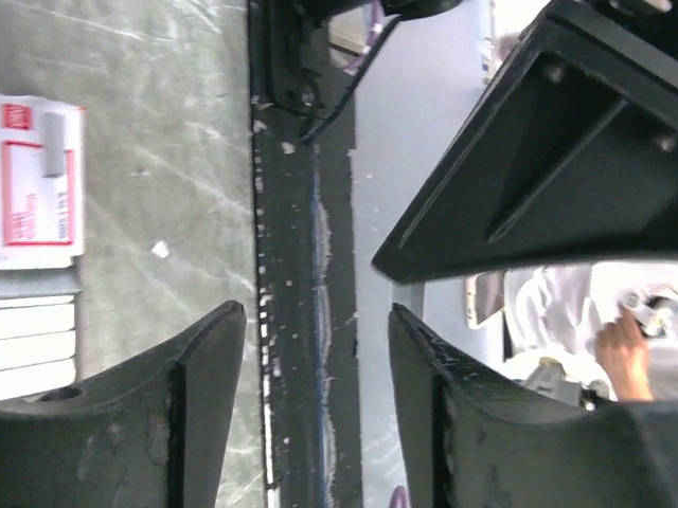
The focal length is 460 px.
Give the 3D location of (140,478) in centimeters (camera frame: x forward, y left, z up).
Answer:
(7.3, 3.2, -3.7)

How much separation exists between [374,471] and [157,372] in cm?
40.6

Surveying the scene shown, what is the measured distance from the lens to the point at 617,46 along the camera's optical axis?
9.1 centimetres

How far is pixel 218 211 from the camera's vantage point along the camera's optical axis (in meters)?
0.292

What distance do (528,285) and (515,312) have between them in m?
0.074

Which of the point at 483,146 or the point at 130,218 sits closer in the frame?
the point at 483,146

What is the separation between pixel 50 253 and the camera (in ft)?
0.637

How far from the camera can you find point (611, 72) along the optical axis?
93 millimetres

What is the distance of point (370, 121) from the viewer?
1.431ft

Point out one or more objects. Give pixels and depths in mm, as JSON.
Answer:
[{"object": "spare staples", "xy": [30, 319], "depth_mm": 197}, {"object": "white box", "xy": [29, 180], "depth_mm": 188}]

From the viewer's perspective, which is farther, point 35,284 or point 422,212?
point 35,284

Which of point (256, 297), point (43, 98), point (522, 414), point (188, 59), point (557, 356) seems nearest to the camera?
point (522, 414)

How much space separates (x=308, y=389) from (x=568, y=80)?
307 millimetres

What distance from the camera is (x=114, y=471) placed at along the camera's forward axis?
65 millimetres

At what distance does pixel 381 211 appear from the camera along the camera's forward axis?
0.453 metres

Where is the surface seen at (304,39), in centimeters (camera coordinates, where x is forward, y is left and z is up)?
(34.4, 2.6, 16.2)

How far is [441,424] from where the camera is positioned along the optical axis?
0.268 feet

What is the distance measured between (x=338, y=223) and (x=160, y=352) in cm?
29.8
